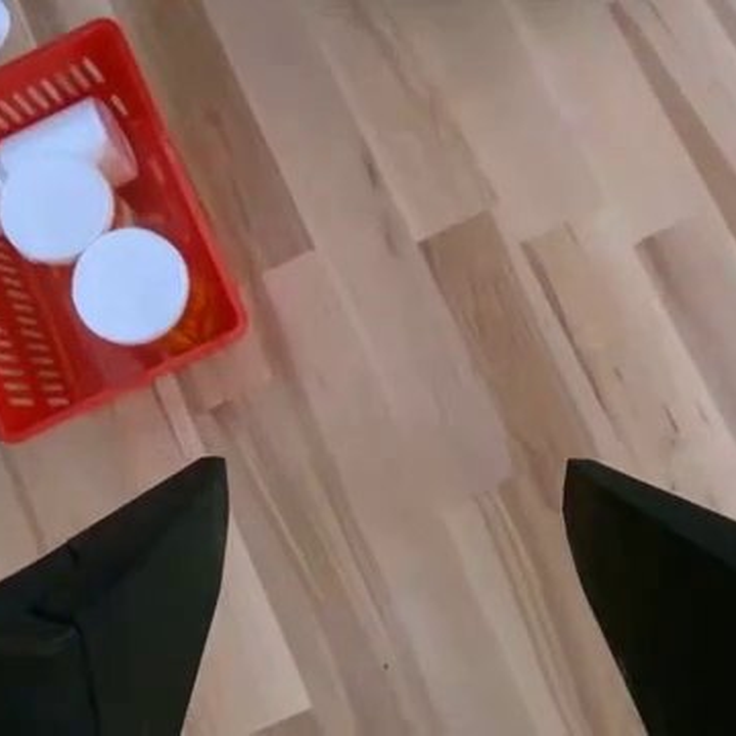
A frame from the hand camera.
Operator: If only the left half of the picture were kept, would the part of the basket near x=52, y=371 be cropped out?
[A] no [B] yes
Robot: [A] no
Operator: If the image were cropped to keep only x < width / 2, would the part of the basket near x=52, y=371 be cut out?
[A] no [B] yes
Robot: [A] no
